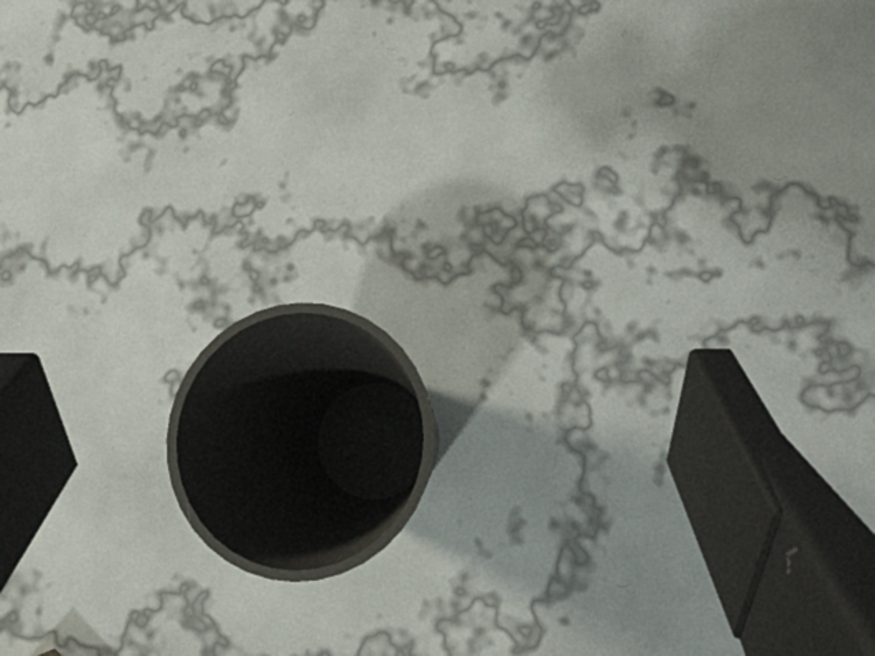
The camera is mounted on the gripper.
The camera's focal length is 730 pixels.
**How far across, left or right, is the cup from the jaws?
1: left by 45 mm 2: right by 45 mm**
1: left by 45 mm

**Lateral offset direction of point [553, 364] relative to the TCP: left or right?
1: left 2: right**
2: right

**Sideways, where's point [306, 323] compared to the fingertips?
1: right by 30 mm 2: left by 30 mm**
2: left by 30 mm

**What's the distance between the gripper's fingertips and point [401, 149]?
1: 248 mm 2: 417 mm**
1: 248 mm

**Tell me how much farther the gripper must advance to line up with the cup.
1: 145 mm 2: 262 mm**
1: 145 mm

